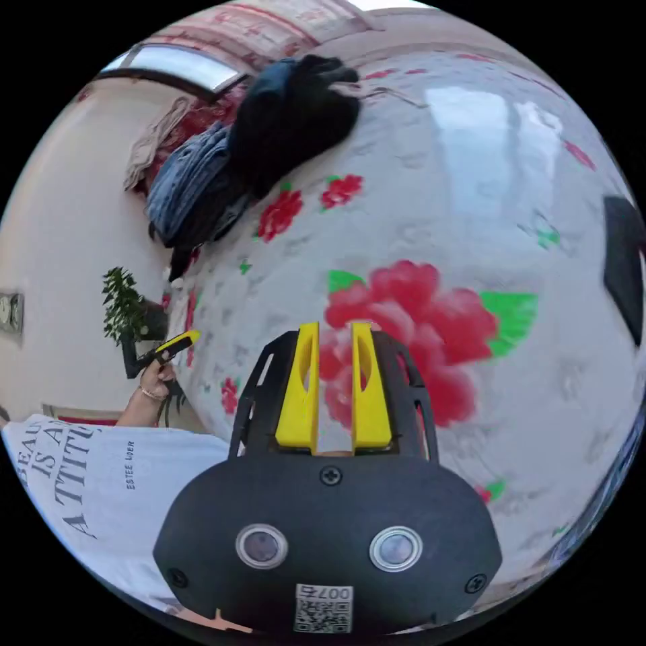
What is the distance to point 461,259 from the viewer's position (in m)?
0.173

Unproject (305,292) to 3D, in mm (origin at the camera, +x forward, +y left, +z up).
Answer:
(308, 30, 60)

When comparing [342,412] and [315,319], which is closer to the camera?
[342,412]

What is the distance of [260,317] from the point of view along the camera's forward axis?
1.222ft

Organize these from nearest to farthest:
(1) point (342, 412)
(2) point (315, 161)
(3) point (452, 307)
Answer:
1. (3) point (452, 307)
2. (1) point (342, 412)
3. (2) point (315, 161)

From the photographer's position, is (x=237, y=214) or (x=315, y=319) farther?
(x=237, y=214)

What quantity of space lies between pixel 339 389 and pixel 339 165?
17.27 inches

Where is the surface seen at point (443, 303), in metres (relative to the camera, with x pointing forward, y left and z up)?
(0.181, -0.131, 0.027)

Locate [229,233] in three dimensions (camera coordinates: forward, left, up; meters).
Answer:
(0.587, 0.343, 0.345)

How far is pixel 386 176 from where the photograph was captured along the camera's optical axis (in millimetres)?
245

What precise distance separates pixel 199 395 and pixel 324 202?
0.650 meters

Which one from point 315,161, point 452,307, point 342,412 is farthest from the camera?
point 315,161

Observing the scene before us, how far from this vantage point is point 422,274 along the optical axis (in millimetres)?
199

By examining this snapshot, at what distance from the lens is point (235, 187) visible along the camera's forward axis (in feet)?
1.522

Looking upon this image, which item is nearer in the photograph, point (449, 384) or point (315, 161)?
point (449, 384)

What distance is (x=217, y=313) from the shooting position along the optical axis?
511 mm

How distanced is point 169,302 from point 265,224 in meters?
1.275

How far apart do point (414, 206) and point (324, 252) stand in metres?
0.158

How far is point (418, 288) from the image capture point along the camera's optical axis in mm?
200

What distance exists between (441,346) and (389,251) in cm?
13.7

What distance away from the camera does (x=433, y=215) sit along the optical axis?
19.6cm

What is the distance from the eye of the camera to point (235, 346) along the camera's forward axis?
0.418m
